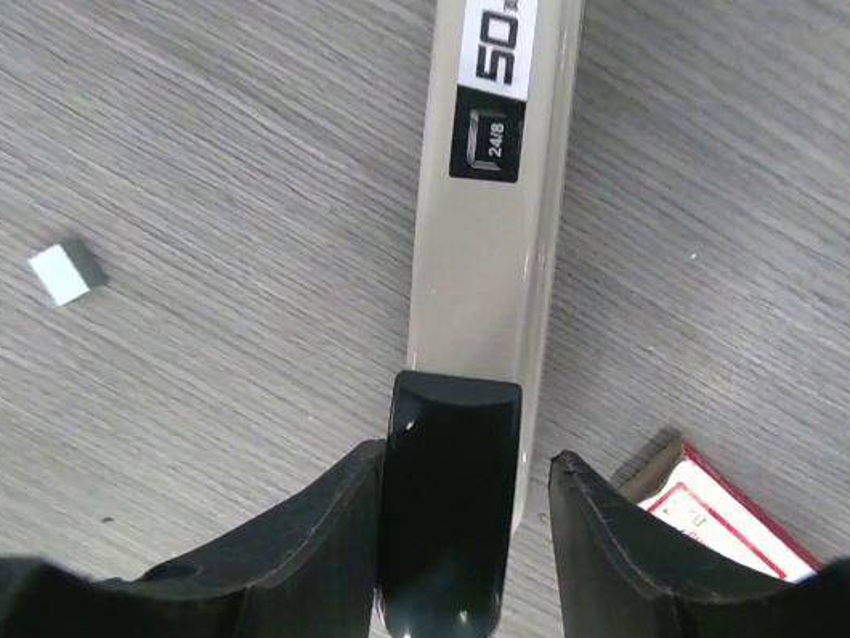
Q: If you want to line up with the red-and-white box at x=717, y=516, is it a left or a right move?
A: right
